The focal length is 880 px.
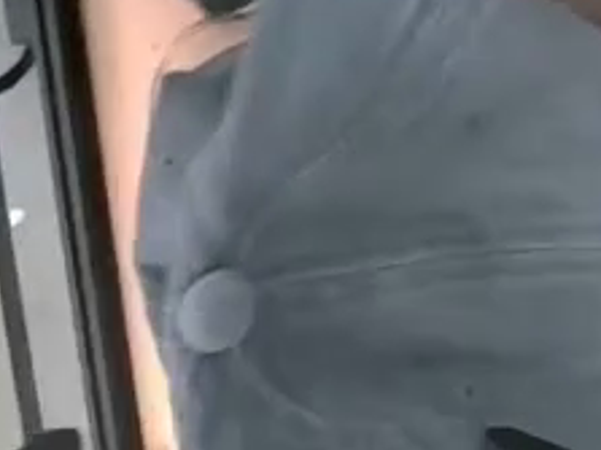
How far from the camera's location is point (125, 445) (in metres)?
0.447

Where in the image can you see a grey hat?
(508, 295)

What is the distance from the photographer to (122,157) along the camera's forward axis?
43.9 centimetres

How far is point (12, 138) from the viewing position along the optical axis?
164.3cm

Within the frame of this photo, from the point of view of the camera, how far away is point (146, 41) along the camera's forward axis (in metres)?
0.426

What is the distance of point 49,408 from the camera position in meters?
1.666

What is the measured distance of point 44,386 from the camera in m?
1.670

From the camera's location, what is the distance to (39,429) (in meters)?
1.699

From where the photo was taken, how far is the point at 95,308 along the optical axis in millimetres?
444
